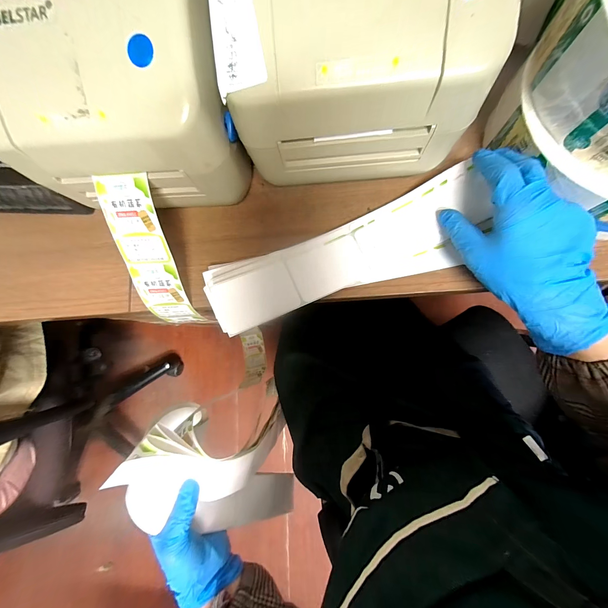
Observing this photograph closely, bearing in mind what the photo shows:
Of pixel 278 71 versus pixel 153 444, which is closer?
pixel 278 71

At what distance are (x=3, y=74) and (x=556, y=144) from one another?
1.414ft

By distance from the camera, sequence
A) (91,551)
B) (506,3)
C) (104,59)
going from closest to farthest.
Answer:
(506,3), (104,59), (91,551)

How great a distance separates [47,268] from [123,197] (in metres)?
0.190

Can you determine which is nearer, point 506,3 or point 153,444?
point 506,3

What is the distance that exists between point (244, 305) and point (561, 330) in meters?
0.270

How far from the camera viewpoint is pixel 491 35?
0.161 metres

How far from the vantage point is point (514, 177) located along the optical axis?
213 mm

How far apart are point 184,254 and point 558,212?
1.181 ft

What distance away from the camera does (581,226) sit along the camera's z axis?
0.661ft

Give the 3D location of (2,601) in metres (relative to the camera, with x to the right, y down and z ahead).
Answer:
(-1.292, 1.277, 1.118)

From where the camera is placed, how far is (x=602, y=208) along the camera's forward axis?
22.4 cm

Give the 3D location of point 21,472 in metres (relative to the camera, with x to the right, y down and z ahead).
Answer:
(-0.659, 0.392, 0.607)

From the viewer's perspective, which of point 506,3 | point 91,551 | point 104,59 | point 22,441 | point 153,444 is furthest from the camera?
point 91,551

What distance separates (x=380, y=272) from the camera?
287 mm

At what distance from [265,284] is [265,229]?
0.082m

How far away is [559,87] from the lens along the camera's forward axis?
0.205 meters

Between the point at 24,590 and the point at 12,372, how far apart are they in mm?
1405

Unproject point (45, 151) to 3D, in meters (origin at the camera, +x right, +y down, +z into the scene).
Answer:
(-0.210, -0.124, 0.212)

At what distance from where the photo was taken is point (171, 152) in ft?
0.683

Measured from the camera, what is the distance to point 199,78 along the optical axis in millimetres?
180

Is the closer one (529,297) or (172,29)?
(172,29)

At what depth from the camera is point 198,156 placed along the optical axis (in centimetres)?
21.1
